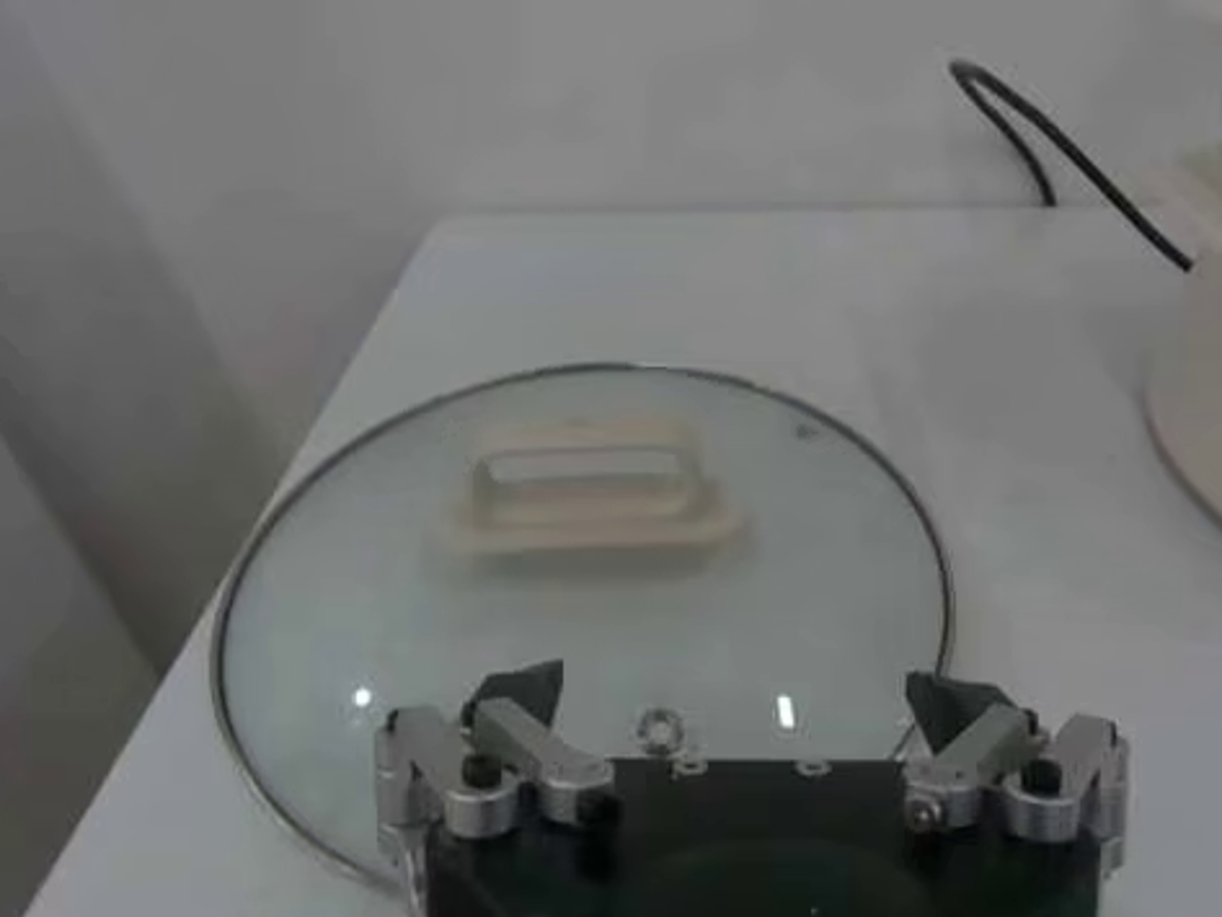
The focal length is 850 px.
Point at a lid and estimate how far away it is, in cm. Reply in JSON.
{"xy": [639, 523], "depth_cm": 31.8}
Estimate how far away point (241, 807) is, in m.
0.264
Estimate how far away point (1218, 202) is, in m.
0.304
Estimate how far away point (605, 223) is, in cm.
60.9
